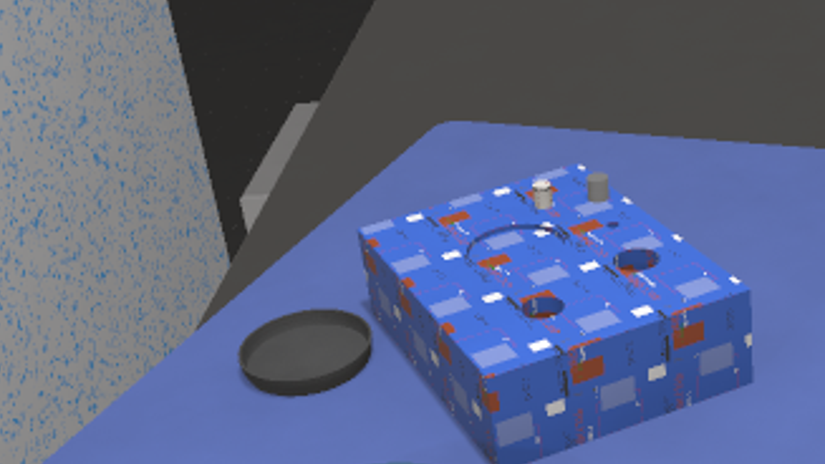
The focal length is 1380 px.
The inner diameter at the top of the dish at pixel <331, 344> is 72 millimeters.
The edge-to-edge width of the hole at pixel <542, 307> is 22 millimeters.
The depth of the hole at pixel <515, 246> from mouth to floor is 3 millimeters.
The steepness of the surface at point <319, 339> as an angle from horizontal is 0°.
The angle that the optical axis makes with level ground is 26°.
